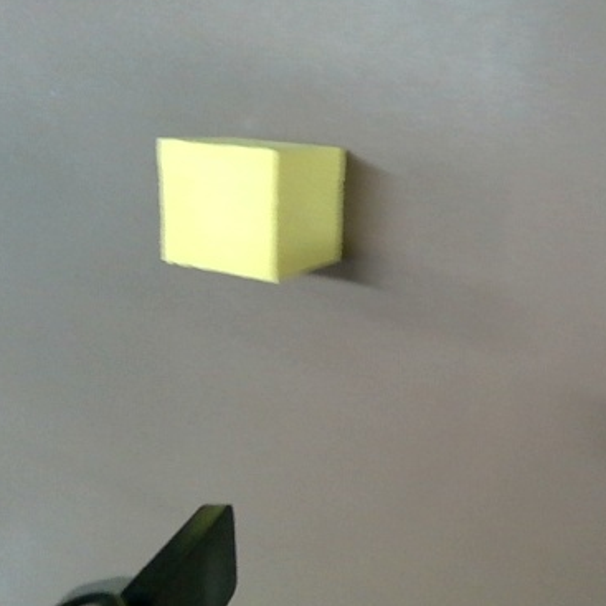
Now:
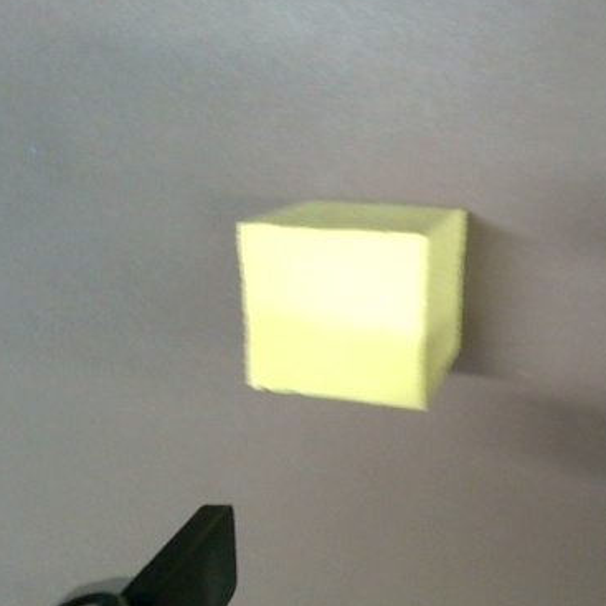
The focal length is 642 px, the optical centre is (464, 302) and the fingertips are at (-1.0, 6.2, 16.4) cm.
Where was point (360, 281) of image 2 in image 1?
[234, 183]
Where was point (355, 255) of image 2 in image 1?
[231, 163]
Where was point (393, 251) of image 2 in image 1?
[255, 162]
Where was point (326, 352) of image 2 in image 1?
[212, 236]
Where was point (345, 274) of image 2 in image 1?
[225, 178]
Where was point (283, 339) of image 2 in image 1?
[185, 225]
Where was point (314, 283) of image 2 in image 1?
[205, 183]
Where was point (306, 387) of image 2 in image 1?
[200, 262]
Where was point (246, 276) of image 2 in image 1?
[162, 178]
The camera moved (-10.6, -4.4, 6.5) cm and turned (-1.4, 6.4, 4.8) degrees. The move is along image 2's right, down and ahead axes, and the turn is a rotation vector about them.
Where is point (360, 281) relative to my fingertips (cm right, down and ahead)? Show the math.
In image 1: (234, 183)
Lens distortion: small
Without the rotation = (234, 183) rotated by (1.4, -6.4, -4.8) degrees = (138, 184)
Shift in x = 138 - 360 = -222 px
Pixels from centre = 138 - 464 = -326 px
Depth = (focal length * move right - pixels from centre * move ahead) / shift = (642 * (-10.6) - (-326) * 6.5) / (-222) = (-6805.2 - (-2119)) / (-222) = -4686.2 / (-222) = 21.1 cm
Right of the camera = (x - centre x) * depth / focal length = (360 - 464) * 21.1 / 642 = -3.4 cm
Down from the camera = (y - centre y) * depth / focal length = (281 - 302) * 21.1 / 642 = -0.7 cm
From the fingertips = (right, down, depth) - fingertips = (-3.4, -0.7, 21.1) - (-1.0, 6.2, 16.4) = (-2.4, -6.9, 4.7) cm
If I closed now, would that point be between the fingertips? no
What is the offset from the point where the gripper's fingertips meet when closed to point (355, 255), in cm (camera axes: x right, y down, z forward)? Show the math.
In image 1: (231, 163)
Lens distortion: small
Without the rotation = (231, 163) rotated by (1.4, -6.4, -4.8) degrees = (132, 163)
Shift in x = 132 - 355 = -223 px
Pixels from centre = 132 - 464 = -332 px
Depth = (focal length * move right - pixels from centre * move ahead) / shift = (642 * (-10.6) - (-332) * 6.5) / (-223) = (-6805.2 - (-2158)) / (-223) = -4647.2 / (-223) = 20.8 cm
Right of the camera = (x - centre x) * depth / focal length = (355 - 464) * 20.8 / 642 = -3.5 cm
Down from the camera = (y - centre y) * depth / focal length = (255 - 302) * 20.8 / 642 = -1.5 cm
From the fingertips = (right, down, depth) - fingertips = (-3.5, -1.5, 20.8) - (-1.0, 6.2, 16.4) = (-2.5, -7.7, 4.4) cm
If I closed now, would that point be between the fingertips? no
